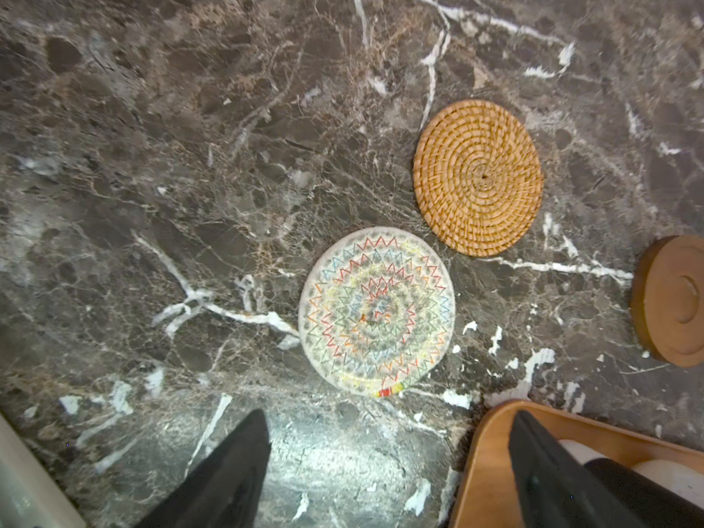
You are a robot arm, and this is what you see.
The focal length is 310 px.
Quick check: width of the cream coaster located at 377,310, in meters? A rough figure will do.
0.11 meters.
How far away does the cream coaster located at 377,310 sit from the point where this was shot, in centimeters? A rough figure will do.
20 centimeters.
